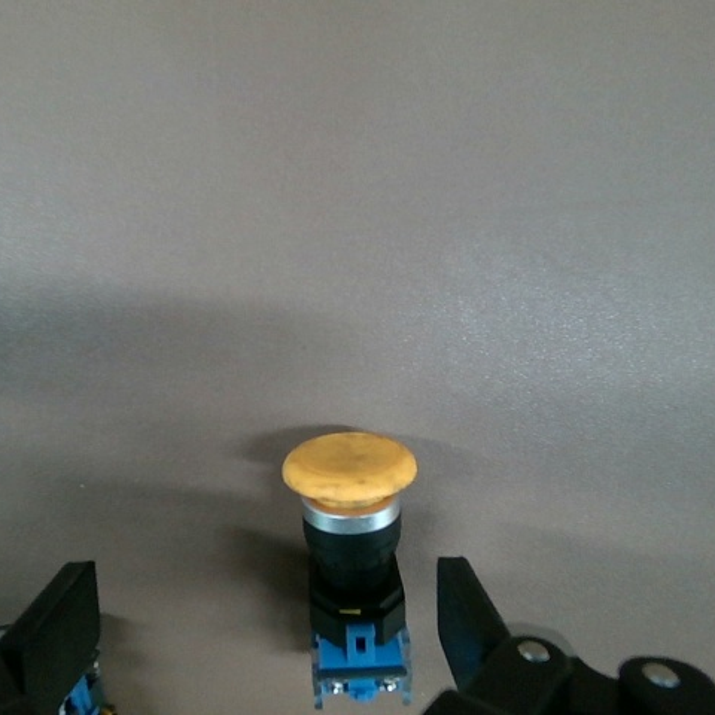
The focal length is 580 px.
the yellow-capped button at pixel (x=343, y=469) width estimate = 0.04 m
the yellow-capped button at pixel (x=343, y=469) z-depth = 0.16 m
